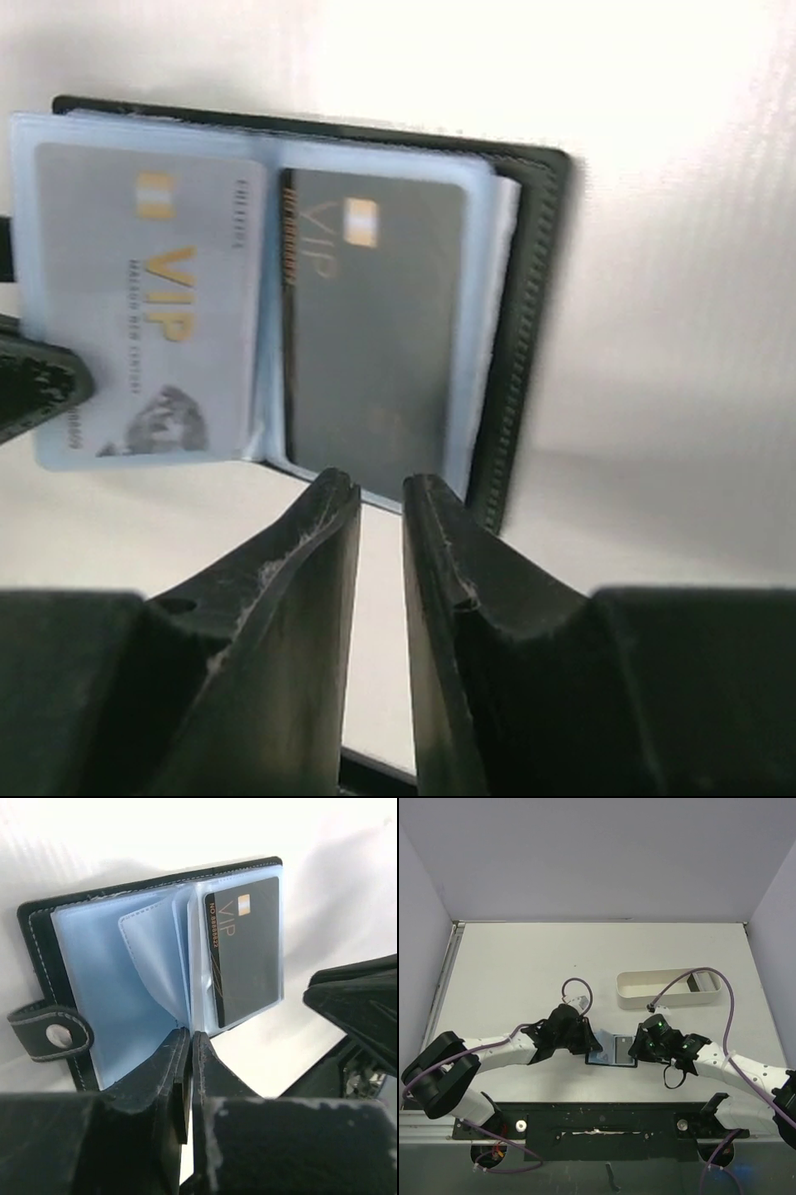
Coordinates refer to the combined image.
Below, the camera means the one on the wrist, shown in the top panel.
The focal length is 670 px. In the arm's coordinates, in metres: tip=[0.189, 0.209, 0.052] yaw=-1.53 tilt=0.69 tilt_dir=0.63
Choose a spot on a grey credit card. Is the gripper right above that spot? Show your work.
Grey credit card: at (147, 323)
Where the gripper would land: (438, 448)
Gap right in the picture ≈ -0.073 m
Gap up in the picture ≈ 0.033 m
Picture right, in the arm's axes = (cos(yaw), sin(yaw)) = (cos(-1.53), sin(-1.53)) = (0.041, -0.999)
Picture up, in the arm's axes = (-sin(yaw), cos(yaw)) = (0.999, 0.041)
Move = gap right * picture right + gap up * picture up = -0.073 * (0.041, -0.999) + 0.033 * (0.999, 0.041) = (0.030, 0.074) m
Target = tip + move = (0.189, 0.209) + (0.030, 0.074) = (0.219, 0.283) m
Length of the move = sqrt(0.030^2 + 0.074^2) = 0.080 m
Lined up (within 0.02 m)? 0.080 >= 0.02, so no
